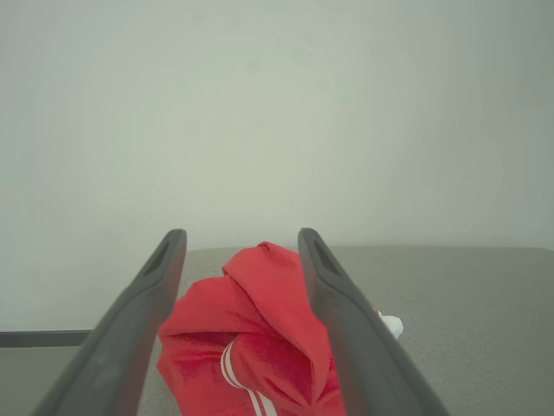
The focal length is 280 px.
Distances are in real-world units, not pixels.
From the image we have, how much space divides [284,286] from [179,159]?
38.2 cm

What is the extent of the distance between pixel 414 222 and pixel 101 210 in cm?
67.1

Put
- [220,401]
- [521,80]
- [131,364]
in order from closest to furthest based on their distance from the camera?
[131,364] → [220,401] → [521,80]

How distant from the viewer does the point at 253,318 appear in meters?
0.198

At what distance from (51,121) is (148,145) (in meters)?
0.156

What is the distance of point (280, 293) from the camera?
200 millimetres

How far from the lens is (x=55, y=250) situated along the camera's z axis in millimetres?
536

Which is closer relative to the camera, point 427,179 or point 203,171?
point 203,171

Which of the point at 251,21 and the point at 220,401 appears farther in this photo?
the point at 251,21

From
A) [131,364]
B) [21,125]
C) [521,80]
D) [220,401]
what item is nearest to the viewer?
[131,364]

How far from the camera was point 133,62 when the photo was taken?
1.416 feet

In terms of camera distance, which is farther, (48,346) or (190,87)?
(48,346)

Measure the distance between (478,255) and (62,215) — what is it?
862mm

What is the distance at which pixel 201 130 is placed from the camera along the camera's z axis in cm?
49.5

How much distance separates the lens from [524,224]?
750 millimetres

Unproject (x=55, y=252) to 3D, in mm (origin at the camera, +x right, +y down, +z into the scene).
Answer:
(-459, 90, 538)

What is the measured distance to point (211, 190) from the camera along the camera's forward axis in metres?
0.548

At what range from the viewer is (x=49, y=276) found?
55.9 centimetres

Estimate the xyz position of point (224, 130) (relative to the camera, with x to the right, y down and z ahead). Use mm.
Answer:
(-94, -136, 503)

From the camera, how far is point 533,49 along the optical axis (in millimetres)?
549

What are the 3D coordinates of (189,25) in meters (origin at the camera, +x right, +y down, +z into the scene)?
(-0.131, -0.271, 0.428)

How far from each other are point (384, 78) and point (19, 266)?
0.805 metres

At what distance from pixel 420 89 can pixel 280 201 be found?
32.1cm
